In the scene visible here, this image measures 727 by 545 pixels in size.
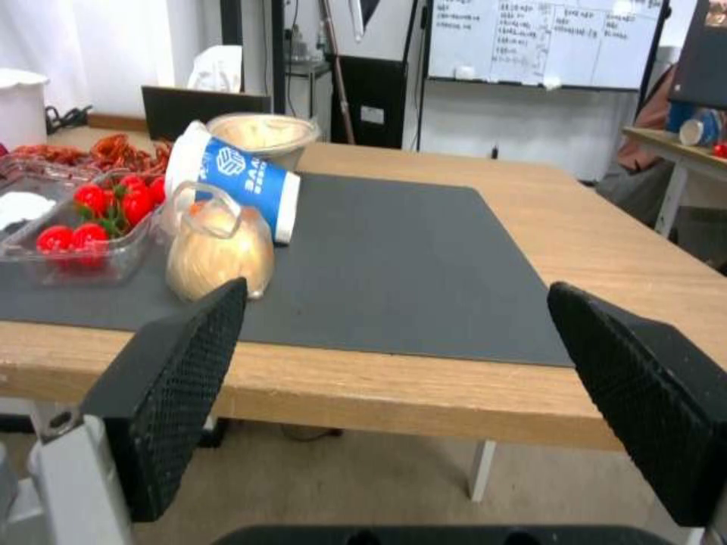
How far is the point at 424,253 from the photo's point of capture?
37.7cm

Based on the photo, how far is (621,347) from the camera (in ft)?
0.28

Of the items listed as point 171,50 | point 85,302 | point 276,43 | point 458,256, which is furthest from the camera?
point 276,43

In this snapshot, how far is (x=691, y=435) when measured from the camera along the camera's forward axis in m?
0.07

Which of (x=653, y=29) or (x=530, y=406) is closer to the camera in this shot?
(x=530, y=406)

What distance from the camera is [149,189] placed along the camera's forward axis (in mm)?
411

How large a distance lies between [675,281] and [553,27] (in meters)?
2.48

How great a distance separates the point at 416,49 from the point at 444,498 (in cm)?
218.7

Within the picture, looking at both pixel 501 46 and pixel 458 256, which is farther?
pixel 501 46

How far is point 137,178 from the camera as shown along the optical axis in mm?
425

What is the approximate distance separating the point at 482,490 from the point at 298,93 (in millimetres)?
1479

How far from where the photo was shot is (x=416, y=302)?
0.30m

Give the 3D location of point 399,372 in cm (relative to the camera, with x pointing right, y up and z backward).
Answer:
(2.5, -4.7, -23.7)

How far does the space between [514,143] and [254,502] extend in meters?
2.65

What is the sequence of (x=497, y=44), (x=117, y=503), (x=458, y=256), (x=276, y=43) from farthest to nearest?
1. (x=497, y=44)
2. (x=276, y=43)
3. (x=458, y=256)
4. (x=117, y=503)

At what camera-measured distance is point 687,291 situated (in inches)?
13.33

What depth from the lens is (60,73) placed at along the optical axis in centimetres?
77.9

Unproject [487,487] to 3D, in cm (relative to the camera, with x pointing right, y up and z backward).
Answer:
(36.6, -46.2, -105.8)

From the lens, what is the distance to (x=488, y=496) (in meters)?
1.04

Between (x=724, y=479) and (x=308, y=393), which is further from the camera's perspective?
(x=308, y=393)

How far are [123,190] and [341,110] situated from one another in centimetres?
244.4

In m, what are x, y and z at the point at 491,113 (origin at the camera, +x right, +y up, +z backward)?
(0.982, 0.906, -2.760)

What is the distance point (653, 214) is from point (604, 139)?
5.020 feet
